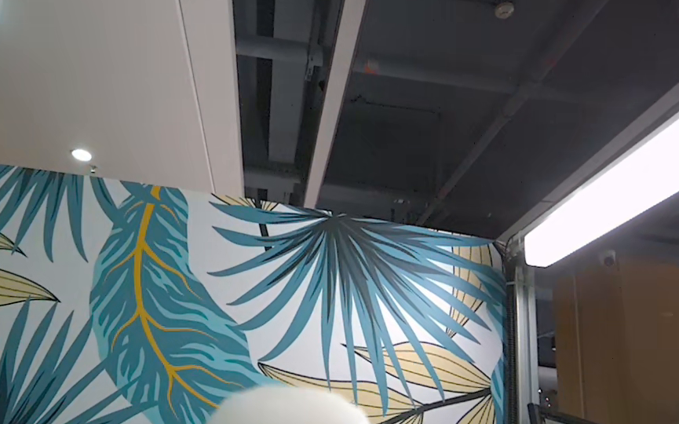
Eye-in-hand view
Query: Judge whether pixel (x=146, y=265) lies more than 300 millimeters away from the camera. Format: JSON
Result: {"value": true}
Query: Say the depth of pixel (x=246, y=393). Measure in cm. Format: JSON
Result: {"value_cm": 6.9}
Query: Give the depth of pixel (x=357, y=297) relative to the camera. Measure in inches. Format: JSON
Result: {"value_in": 32.7}
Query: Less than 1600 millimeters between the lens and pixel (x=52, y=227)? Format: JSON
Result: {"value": true}
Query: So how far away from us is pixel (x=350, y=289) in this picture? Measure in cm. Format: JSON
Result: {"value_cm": 83.3}
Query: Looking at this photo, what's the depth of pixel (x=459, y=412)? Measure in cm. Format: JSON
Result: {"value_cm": 80.4}
